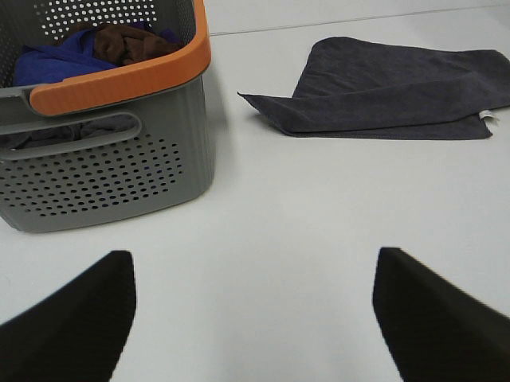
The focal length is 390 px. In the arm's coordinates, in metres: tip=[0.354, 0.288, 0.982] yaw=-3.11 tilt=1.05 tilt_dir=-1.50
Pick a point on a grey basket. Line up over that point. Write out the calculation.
Grey basket: pixel (153, 166)
Going straight down, the gripper lands: below the image
Gap right in the image ≈ -0.104 m
Gap up in the image ≈ 0.199 m
Image right, in the arm's axes = (cos(yaw), sin(yaw)) = (cos(-3.11), sin(-3.11)) = (-1.000, -0.032)
Image up, in the arm's axes = (-sin(yaw), cos(yaw)) = (0.032, -1.000)
Move = gap right × image right + gap up × image up = -0.104 × (-1.000, -0.032) + 0.199 × (0.032, -1.000) = (0.110, -0.196) m
Target = tip + move = (0.354, 0.288) + (0.110, -0.196) = (0.464, 0.092) m
Length of the move = √(0.110² + (-0.196)²) = 0.225 m
Lined up before the move (within 0.02 m)? 0.225 ≥ 0.02, so no
